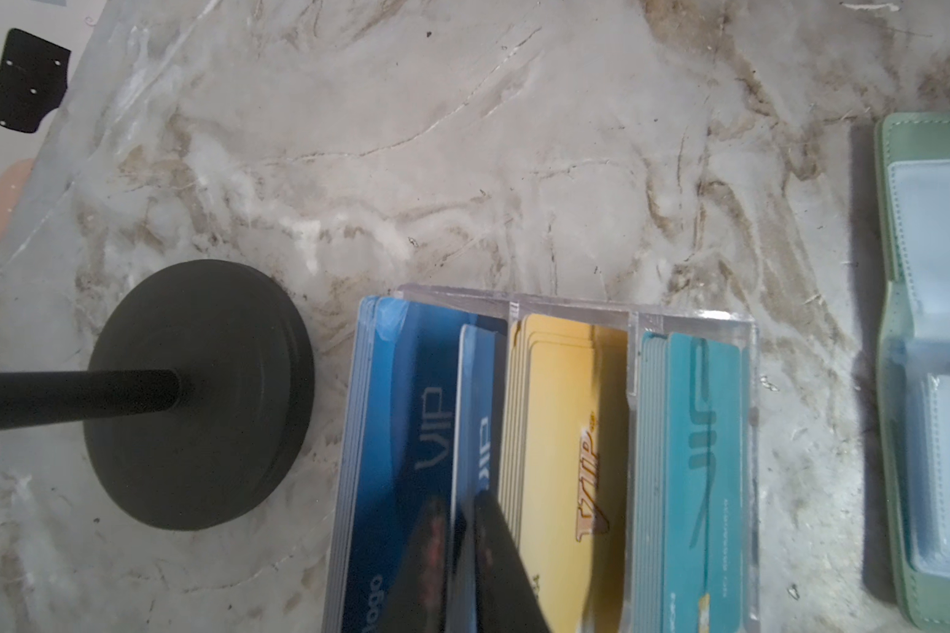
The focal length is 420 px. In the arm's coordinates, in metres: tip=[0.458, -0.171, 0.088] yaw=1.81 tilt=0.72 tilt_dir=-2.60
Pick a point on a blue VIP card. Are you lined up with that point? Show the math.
Blue VIP card: at (479, 400)
Spot straight below the gripper: (501, 461)
Gap right in the picture ~ 0.004 m
Gap up in the picture ~ 0.025 m
Picture right, in the arm's axes = (cos(yaw), sin(yaw)) = (cos(1.81), sin(1.81)) = (-0.237, 0.972)
Picture up, in the arm's axes = (-sin(yaw), cos(yaw)) = (-0.972, -0.237)
Move = gap right * picture right + gap up * picture up = 0.004 * (-0.237, 0.972) + 0.025 * (-0.972, -0.237) = (-0.025, -0.002) m
Target = tip + move = (0.458, -0.171) + (-0.025, -0.002) = (0.433, -0.173) m
Length of the move = sqrt((-0.025)**2 + (-0.002)**2) = 0.025 m
Lined up (within 0.02 m)? 0.025 >= 0.02, so no
